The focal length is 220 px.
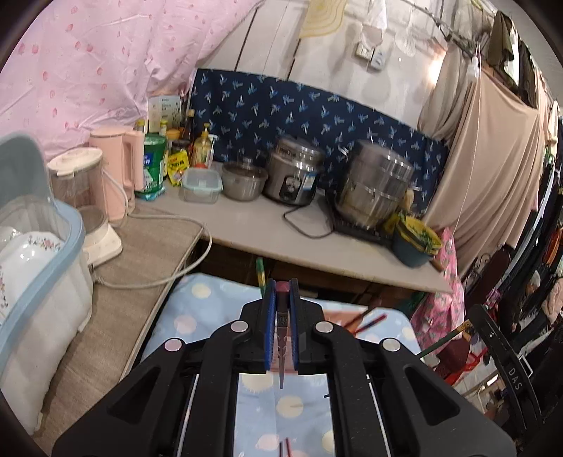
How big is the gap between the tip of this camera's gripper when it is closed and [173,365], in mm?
87

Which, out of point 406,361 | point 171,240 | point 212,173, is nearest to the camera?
point 406,361

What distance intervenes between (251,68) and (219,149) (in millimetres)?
487

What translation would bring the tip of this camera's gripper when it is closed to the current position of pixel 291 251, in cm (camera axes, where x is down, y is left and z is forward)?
(3.8, -3.0, 52.9)

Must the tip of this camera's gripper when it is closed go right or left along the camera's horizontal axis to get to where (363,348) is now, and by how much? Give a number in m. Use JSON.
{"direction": "right", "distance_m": 0.030}

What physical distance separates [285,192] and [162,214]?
1.561 ft

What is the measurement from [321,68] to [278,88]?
28.4cm

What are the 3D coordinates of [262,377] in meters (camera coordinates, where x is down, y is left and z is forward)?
(0.287, 0.038, 0.341)

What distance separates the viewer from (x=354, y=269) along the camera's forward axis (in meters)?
0.671

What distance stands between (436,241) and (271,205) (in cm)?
74.3

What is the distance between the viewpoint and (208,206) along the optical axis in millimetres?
725

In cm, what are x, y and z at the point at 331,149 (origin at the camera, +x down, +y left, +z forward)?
(-39.7, -24.9, 103.3)

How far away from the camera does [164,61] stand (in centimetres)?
56.6

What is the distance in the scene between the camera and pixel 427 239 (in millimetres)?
702

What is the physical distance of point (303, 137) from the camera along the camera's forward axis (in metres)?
1.006

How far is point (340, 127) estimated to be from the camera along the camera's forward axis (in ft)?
3.151

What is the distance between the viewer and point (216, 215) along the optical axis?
0.700 m

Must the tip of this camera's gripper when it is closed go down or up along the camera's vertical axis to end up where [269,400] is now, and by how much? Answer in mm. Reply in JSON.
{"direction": "down", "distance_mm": 281}

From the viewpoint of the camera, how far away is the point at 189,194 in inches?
27.36

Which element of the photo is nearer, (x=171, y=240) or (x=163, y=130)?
(x=171, y=240)

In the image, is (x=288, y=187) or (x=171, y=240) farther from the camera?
(x=288, y=187)

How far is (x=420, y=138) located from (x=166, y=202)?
1.262 meters

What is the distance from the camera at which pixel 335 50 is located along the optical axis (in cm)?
83.3

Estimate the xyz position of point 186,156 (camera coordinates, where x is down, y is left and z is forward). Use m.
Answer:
(-0.300, 0.400, 0.808)

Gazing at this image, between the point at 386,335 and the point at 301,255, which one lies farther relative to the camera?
the point at 301,255

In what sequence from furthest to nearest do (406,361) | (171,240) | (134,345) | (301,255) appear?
(301,255) → (171,240) → (134,345) → (406,361)

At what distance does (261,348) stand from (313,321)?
1.01 inches
